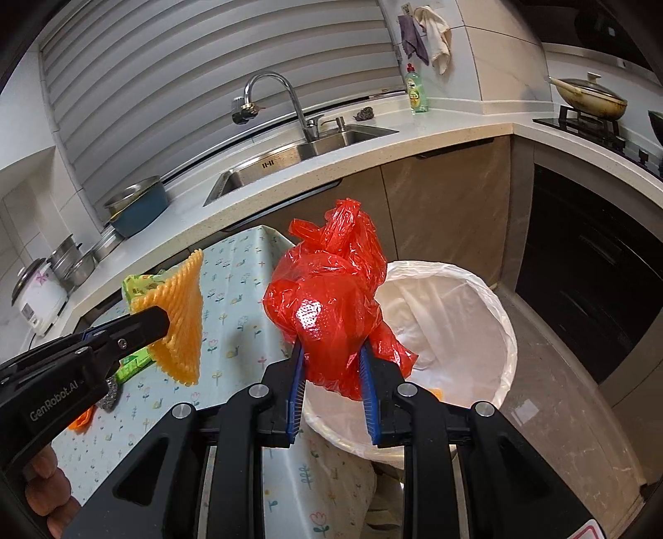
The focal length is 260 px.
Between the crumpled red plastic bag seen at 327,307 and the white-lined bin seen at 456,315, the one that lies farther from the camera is the white-lined bin.
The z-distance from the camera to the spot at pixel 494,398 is 18.0 cm.
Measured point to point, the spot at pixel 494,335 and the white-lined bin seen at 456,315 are 8.6 cm apart.
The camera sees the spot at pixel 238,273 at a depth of 41.4 cm.
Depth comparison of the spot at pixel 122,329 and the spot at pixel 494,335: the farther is the spot at pixel 494,335.
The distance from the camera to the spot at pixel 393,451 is 17.9 cm.
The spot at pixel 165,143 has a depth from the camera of 83.1 cm.
